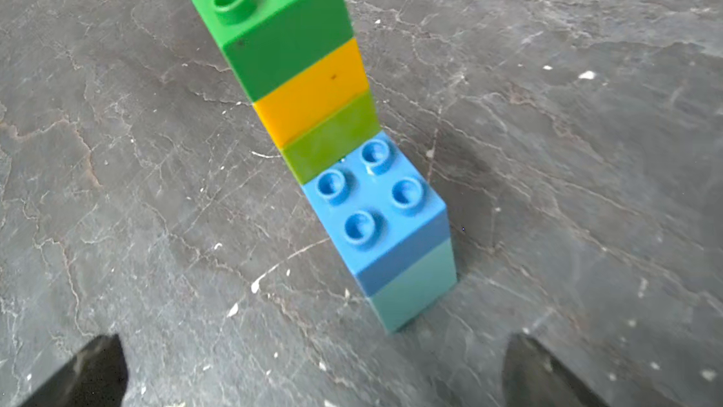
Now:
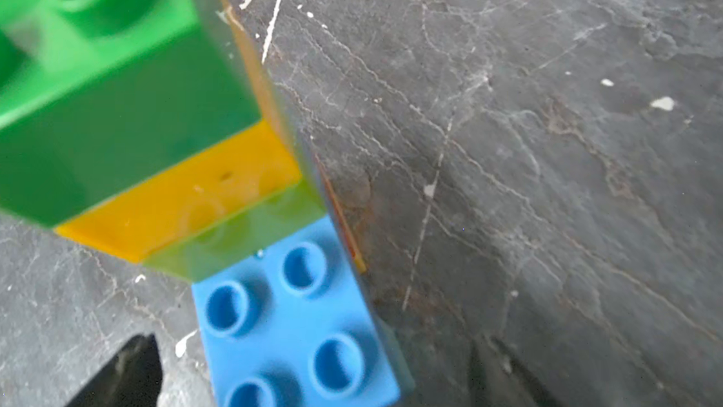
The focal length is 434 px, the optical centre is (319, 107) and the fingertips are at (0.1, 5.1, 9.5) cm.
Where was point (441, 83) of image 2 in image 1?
[431, 83]
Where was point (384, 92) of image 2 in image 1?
[390, 95]
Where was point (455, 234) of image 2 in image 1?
[451, 179]
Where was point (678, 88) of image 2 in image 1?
[596, 64]
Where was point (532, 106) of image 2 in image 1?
[497, 89]
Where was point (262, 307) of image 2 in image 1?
[351, 184]
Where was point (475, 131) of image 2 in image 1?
[459, 111]
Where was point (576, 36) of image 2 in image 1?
[523, 41]
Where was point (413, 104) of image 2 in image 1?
[412, 100]
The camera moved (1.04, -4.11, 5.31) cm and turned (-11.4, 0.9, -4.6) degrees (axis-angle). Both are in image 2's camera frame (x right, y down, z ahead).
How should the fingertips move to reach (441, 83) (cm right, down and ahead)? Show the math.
Same point in image 1: (431, 83)
Lens distortion: small
Corrected for the turn = (431, 83) rotated by (11.4, -0.9, 4.6) degrees = (432, 4)
Disparity in y = 4 − 83 = -79 px
Pixels from centre = 4 − 107 = -103 px
Depth = (focal length × move down − pixels from centre × move ahead) ÷ disparity = (434 × (-4.11) − (-103) × 5.31) ÷ (-79) = (-1783.74 − (-546.93)) ÷ (-79) = -1236.81 ÷ (-79) = 15.7 cm
Right of the camera = (x − centre x) × depth ÷ focal length = (441 − 319) × 15.7 ÷ 434 = 4.4 cm
Down from the camera = (y − centre y) × depth ÷ focal length = (83 − 107) × 15.7 ÷ 434 = -0.9 cm
From the fingertips = (right, down, depth) − fingertips = (4.4, -0.9, 15.7) − (0.1, 5.1, 9.5) = (4.3, -6.0, 6.2) cm
Would the fingertips close on that exact spot? no
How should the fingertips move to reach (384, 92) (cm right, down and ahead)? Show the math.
Same point in image 1: (390, 95)
Lens distortion: small
Corrected for the turn = (390, 95) rotated by (11.4, -0.9, 4.6) degrees = (389, 13)
Disparity in y = 13 − 92 = -79 px
Pixels from centre = 13 − 107 = -94 px
Depth = (focal length × move down − pixels from centre × move ahead) ÷ disparity = (434 × (-4.11) − (-94) × 5.31) ÷ (-79) = (-1783.74 − (-499.14)) ÷ (-79) = -1284.6 ÷ (-79) = 16.3 cm
Right of the camera = (x − centre x) × depth ÷ focal length = (384 − 319) × 16.3 ÷ 434 = 2.4 cm
Down from the camera = (y − centre y) × depth ÷ focal length = (92 − 107) × 16.3 ÷ 434 = -0.6 cm
From the fingertips = (right, down, depth) − fingertips = (2.4, -0.6, 16.3) − (0.1, 5.1, 9.5) = (2.3, -5.7, 6.8) cm
Would the fingertips close on that exact spot? no
